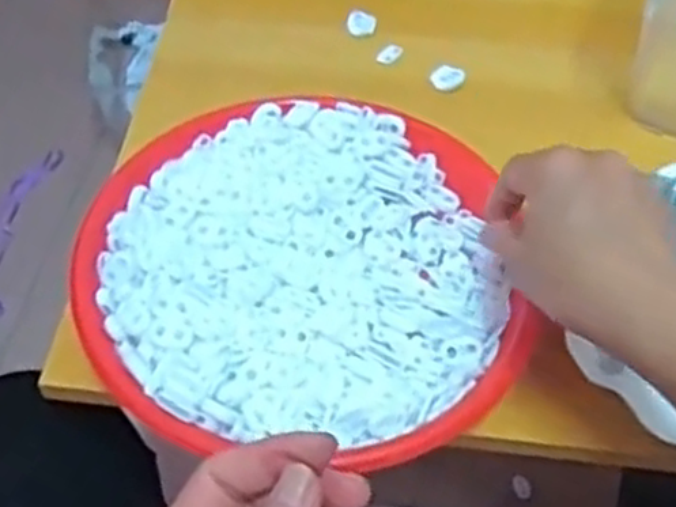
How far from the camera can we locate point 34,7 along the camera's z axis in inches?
47.15

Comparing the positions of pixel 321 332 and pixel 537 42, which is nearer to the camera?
pixel 321 332

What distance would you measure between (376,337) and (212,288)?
86 millimetres

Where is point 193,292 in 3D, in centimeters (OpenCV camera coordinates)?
(-7.2, 2.0, 47.7)

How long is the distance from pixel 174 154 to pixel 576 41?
29.4 centimetres

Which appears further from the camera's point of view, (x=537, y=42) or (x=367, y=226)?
(x=537, y=42)

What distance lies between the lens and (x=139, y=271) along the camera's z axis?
487mm

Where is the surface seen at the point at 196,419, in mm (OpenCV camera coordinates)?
(-65, 76, 443)

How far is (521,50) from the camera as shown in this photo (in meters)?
0.65

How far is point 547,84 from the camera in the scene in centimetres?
63.2

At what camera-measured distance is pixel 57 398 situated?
482 mm

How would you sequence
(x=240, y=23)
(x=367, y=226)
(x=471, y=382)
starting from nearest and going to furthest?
1. (x=471, y=382)
2. (x=367, y=226)
3. (x=240, y=23)

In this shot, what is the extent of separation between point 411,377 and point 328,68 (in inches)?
9.44

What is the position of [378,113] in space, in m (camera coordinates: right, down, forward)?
(0.024, -0.082, 0.559)

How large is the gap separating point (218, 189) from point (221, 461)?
215mm

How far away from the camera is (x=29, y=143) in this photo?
1.27 m

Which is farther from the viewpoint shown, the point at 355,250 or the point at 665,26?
the point at 665,26

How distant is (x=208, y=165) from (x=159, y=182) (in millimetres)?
29

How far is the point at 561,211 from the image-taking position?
40.1 centimetres

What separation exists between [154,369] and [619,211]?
0.729 ft

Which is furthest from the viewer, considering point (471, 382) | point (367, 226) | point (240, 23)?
point (240, 23)

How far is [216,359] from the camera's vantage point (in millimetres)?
464

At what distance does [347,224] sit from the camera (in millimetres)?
522
